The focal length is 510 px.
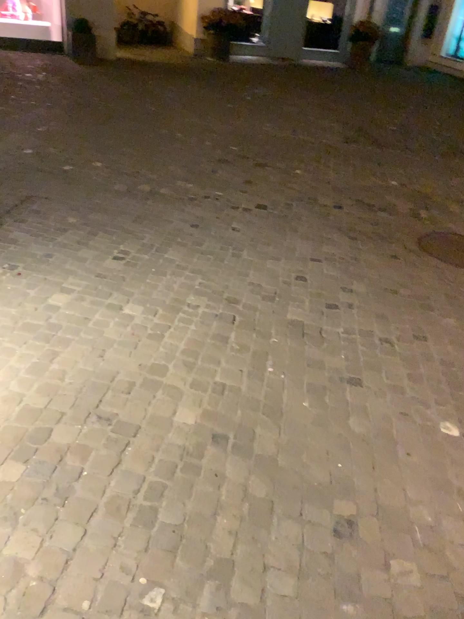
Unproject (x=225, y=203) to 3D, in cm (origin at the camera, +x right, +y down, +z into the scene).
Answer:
(-6, -87, 445)

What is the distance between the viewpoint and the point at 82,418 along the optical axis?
81.7 inches

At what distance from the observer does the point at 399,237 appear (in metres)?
4.34

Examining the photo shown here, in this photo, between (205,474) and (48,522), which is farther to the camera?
(205,474)

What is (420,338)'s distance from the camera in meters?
2.95

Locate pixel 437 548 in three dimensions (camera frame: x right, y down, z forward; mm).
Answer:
(709, 846, 1754)

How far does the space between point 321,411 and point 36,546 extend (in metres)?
1.27

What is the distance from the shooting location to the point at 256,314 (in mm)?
2957

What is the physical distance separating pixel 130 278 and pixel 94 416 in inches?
49.3

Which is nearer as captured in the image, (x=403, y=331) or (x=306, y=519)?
(x=306, y=519)

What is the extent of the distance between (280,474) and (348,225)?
9.51 feet

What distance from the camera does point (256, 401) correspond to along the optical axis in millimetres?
2295

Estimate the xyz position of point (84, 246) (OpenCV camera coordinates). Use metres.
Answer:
(-1.00, -0.38, 3.50)

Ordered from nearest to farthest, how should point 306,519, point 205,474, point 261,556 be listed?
point 261,556 → point 306,519 → point 205,474

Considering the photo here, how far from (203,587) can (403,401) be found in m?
1.34

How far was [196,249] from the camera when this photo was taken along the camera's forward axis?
12.0 ft

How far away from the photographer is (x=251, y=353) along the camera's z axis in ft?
8.58

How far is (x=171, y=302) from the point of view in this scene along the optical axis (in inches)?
117

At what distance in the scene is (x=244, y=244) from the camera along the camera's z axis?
12.5 ft

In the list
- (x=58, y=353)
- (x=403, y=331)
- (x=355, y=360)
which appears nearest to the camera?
(x=58, y=353)

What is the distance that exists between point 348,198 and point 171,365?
3.09 meters

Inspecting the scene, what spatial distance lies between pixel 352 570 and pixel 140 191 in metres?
3.62
